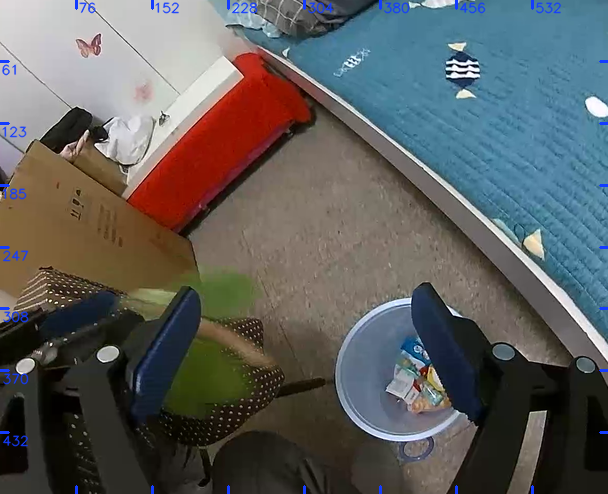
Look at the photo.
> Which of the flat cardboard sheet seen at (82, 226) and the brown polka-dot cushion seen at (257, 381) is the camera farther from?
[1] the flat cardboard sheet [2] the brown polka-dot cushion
1
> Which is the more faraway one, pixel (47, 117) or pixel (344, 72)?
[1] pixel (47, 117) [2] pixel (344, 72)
1
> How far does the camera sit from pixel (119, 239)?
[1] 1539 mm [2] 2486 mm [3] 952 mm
3
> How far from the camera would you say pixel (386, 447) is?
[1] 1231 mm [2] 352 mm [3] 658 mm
3
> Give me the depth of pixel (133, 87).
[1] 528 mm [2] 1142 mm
2
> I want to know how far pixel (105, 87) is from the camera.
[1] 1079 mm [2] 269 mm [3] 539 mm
1
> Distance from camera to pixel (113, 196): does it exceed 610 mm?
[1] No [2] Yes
2
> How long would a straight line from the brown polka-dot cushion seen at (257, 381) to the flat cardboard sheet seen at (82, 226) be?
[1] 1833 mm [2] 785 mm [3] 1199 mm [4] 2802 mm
2
